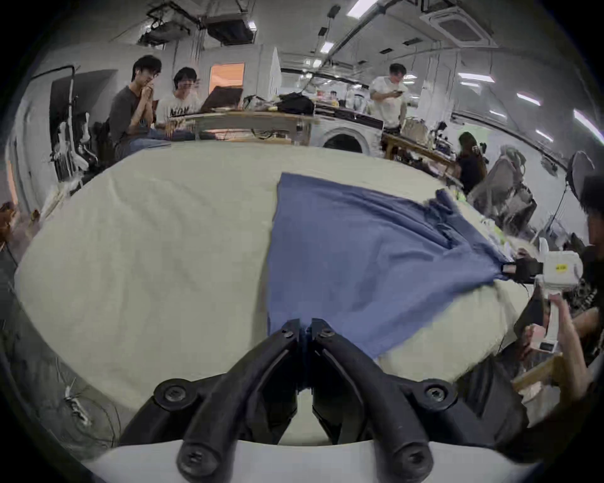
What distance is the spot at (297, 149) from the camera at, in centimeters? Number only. 82.4
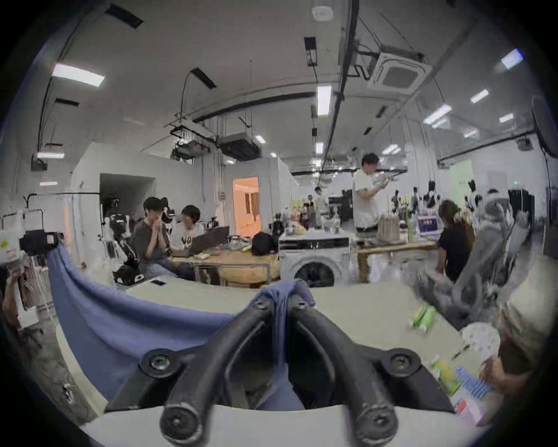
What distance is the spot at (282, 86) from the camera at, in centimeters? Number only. 402.8
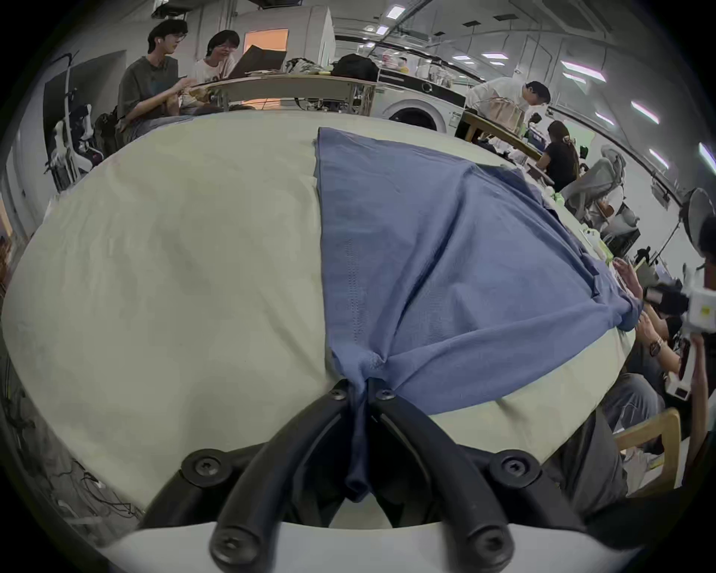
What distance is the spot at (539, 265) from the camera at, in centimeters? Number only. 23.2
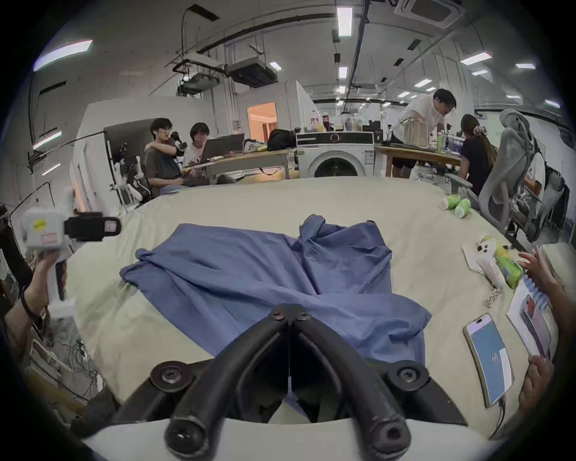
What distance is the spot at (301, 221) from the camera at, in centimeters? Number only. 46.7
